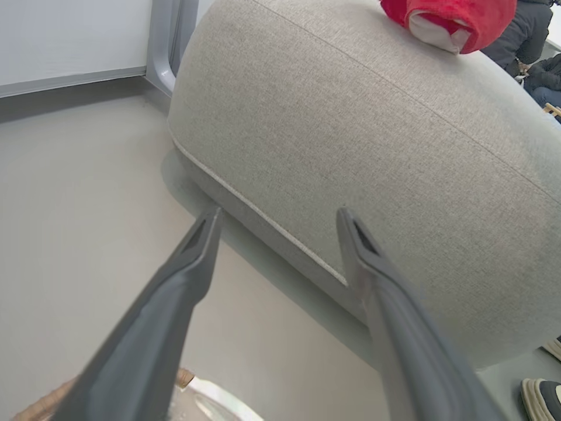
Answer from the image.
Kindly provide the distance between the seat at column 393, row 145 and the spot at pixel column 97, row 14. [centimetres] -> approximately 50.2 cm
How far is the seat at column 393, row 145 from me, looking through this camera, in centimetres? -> approximately 26.9 cm
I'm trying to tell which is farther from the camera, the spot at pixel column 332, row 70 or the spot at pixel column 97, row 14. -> the spot at pixel column 97, row 14
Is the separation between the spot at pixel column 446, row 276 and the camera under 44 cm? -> yes
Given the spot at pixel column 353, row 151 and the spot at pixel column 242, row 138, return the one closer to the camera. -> the spot at pixel column 353, row 151
